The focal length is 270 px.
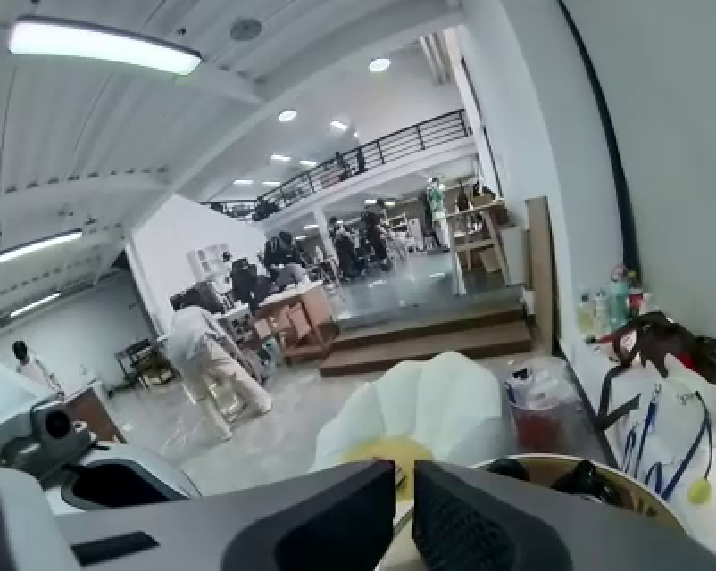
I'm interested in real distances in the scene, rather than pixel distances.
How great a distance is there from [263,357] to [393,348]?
5.648ft

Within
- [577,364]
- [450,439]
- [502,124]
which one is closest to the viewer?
[450,439]

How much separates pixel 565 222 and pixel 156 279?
18.537 ft

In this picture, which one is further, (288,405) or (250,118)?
(250,118)

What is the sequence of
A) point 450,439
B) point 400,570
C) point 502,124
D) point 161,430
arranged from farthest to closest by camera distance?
point 161,430 > point 502,124 > point 450,439 > point 400,570

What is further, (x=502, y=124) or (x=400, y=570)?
(x=502, y=124)

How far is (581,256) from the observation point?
35.58 inches

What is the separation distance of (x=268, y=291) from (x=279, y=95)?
2.59m

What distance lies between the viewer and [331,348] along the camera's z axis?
2.70m

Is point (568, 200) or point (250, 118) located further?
point (250, 118)

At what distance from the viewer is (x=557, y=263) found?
1.19m

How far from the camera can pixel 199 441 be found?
6.496ft

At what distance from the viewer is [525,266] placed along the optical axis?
198.7 centimetres

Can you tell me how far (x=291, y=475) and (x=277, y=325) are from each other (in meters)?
1.82

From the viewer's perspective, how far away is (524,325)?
1749 mm

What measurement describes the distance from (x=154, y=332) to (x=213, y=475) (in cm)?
441.6

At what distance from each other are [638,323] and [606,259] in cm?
34.7

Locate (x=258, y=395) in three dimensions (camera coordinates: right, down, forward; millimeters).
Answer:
(-877, 904, 2165)

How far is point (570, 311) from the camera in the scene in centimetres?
105.7

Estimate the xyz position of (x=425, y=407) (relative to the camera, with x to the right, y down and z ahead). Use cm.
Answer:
(26.5, 49.0, 98.8)

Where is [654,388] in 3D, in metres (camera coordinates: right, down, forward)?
(0.682, 0.213, 0.372)

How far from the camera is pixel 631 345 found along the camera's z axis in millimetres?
635

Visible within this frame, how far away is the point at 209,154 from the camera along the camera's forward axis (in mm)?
3005
